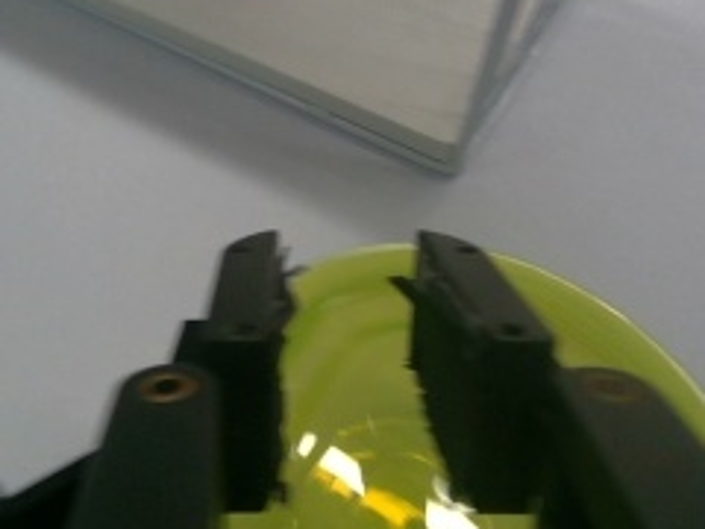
**Question:** Estimate, in the real 3D scene, the distance from the spot at 703,60 to the spot at 248,368. Roughly is fine.
**Answer:** 29 cm

**Question:** Taking 6 cm as the threshold, is the spot at 248,368 beyond it from the camera? Yes or no?
**Answer:** Yes

**Question:** How far away from the viewer does the spot at 333,160 sit? Roughly is fine.
**Answer:** 25 cm

**Question:** Which object has the greater depth, the spot at 630,421 or the spot at 703,60?
**Answer:** The spot at 703,60

**Question:** If I'm looking through this camera, how far away is the spot at 351,113? Roughly is fine.
**Answer:** 25 cm

**Question:** How far from the camera would you say the spot at 503,383 is? Roughly is fine.
**Answer:** 8 cm

